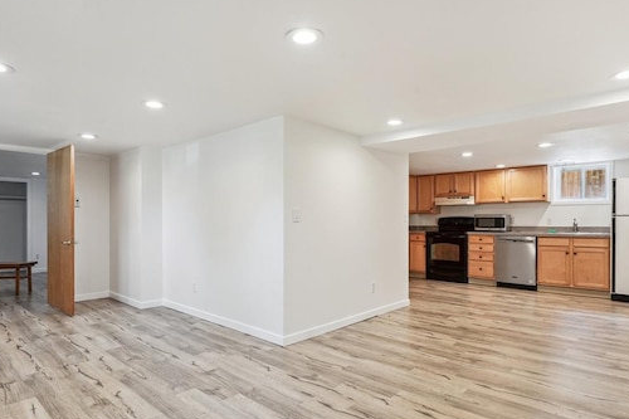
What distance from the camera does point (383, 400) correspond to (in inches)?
92.6

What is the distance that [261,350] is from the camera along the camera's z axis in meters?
3.28

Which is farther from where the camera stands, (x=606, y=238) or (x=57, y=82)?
(x=606, y=238)

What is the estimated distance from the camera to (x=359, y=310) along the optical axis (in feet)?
14.0

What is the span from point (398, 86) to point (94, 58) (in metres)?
1.98

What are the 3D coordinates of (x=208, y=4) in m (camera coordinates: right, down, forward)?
(-0.48, -0.92, 1.74)

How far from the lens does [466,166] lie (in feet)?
21.9

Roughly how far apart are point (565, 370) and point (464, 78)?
234 cm

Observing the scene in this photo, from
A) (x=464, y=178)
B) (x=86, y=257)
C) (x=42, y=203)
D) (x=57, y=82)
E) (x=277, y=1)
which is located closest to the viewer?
(x=277, y=1)

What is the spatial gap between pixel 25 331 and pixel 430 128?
4.70 m

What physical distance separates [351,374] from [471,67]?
7.52 feet

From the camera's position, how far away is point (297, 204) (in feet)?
11.7

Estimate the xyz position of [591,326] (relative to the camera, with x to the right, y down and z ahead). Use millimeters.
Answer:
(3040, 1288, 4025)

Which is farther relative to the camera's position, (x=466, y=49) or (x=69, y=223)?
(x=69, y=223)

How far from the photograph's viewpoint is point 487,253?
6641 millimetres

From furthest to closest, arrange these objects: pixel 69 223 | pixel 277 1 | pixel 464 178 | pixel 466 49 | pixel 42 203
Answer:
pixel 42 203 > pixel 464 178 > pixel 69 223 > pixel 466 49 > pixel 277 1

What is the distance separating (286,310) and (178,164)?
2573 millimetres

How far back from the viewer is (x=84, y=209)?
553 cm

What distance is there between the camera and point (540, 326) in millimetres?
4027

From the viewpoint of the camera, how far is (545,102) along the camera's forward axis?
3079 millimetres

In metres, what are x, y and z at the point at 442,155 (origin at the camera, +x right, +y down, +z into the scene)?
(1.91, -0.80, 5.61)

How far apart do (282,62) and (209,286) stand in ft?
9.33

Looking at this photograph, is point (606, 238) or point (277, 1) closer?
point (277, 1)
